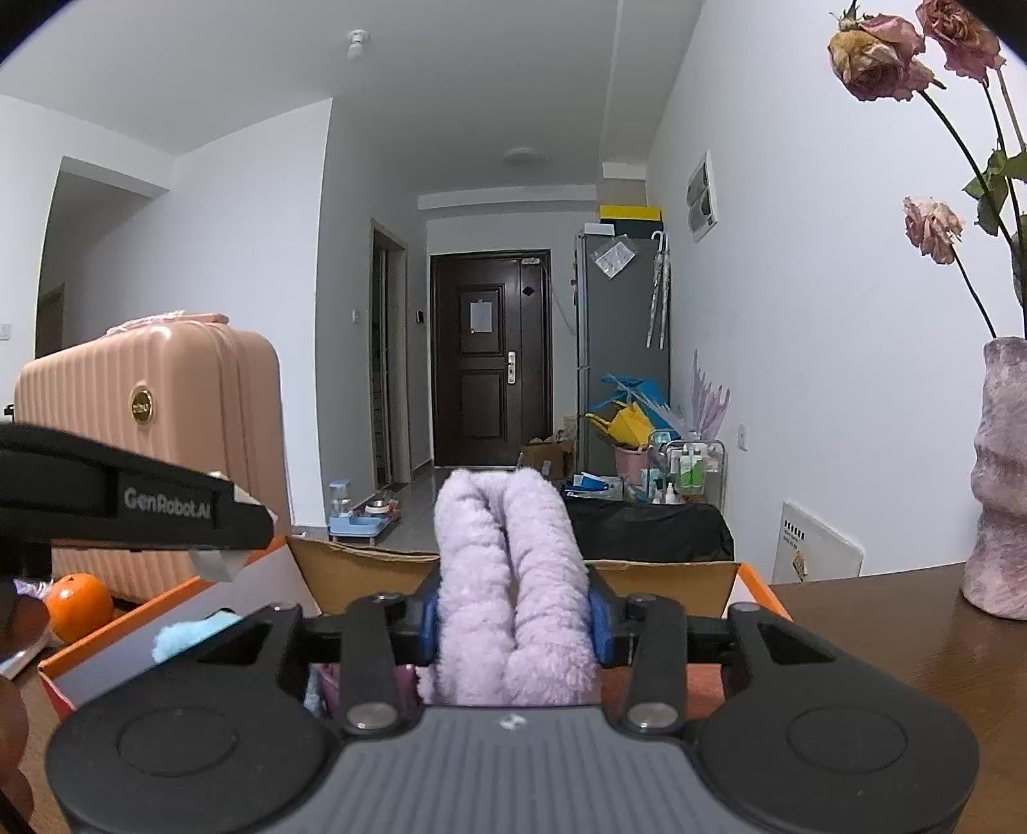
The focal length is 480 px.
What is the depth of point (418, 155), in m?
3.140
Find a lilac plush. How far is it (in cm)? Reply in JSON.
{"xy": [533, 655], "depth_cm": 9.2}
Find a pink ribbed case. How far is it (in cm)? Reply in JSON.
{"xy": [208, 378], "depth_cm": 28.9}
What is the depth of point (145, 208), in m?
2.298
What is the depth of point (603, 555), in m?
1.026
